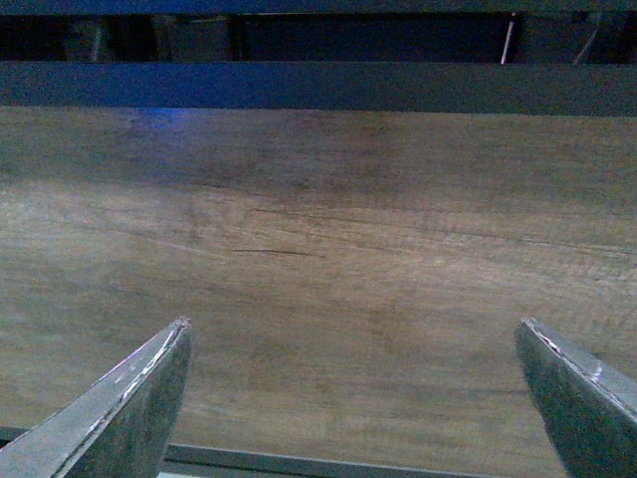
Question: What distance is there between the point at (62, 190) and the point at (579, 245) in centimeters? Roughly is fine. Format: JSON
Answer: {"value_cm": 43}

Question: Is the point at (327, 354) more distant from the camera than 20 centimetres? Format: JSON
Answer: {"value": true}

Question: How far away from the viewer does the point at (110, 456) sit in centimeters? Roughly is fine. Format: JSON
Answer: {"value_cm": 7}

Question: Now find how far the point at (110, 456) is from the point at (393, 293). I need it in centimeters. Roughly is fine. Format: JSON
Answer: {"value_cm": 30}

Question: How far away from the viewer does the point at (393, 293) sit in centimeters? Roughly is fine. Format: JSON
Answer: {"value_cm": 35}

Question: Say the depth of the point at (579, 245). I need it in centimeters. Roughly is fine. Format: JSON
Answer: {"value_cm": 30}

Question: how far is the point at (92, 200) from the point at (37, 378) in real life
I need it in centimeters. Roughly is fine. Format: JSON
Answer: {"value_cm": 27}

